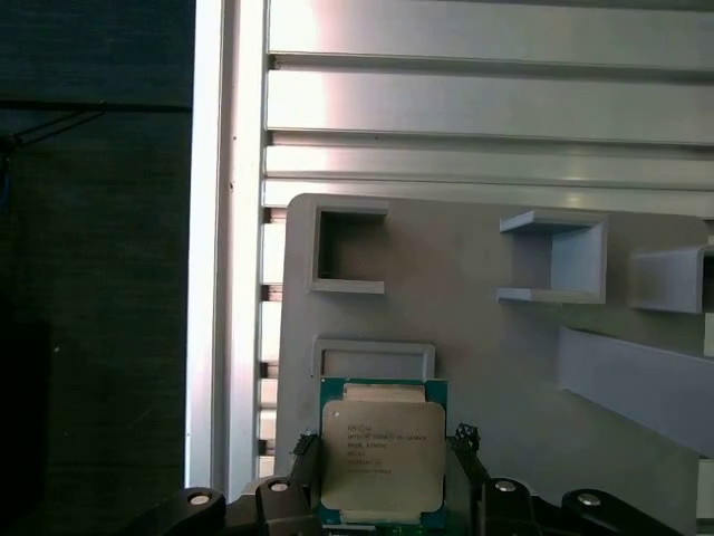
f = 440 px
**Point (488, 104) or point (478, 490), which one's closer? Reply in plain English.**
The nearer one is point (478, 490).

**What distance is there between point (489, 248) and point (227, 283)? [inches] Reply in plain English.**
It comes to 5.3 in.

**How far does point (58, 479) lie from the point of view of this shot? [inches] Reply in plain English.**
41.1 in or so.

